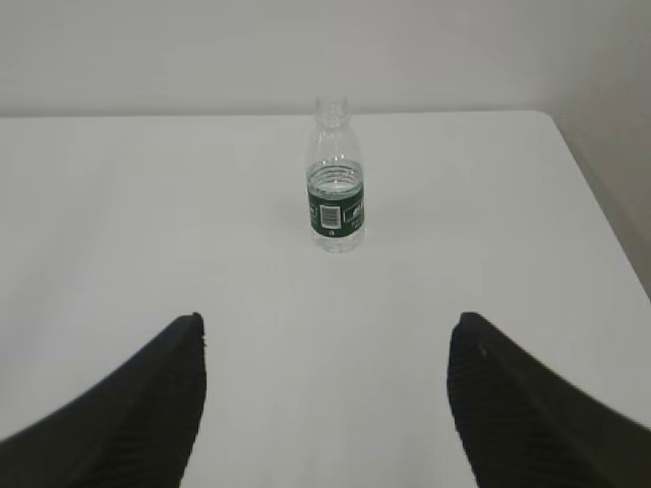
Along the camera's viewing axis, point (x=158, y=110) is thirty-two inches out.
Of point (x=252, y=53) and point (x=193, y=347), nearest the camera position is point (x=193, y=347).
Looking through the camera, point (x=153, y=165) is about twenty-seven inches away.
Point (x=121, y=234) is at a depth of twenty-three inches.
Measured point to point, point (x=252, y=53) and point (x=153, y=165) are nine inches apart.
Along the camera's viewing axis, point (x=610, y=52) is twenty-eight inches out.
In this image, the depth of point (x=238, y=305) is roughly twenty inches.
